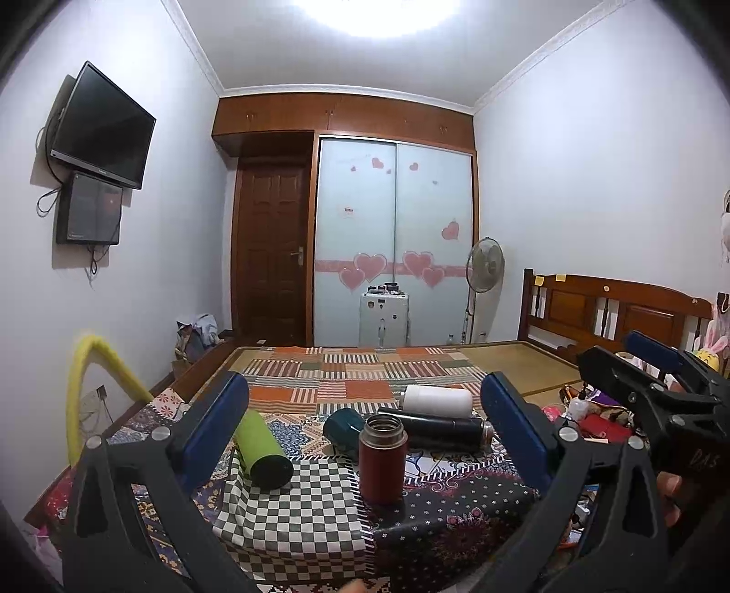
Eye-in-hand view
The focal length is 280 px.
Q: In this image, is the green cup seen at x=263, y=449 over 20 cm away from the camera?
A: yes
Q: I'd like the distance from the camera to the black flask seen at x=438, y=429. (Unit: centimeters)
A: about 41.5 cm
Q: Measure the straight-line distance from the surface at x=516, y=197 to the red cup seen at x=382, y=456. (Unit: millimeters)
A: about 2158 mm
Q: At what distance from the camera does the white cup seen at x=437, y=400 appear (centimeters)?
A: about 48.3 cm
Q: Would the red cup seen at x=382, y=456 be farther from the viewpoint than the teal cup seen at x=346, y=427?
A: no
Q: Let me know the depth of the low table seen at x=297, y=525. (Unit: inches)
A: about 9.8 in
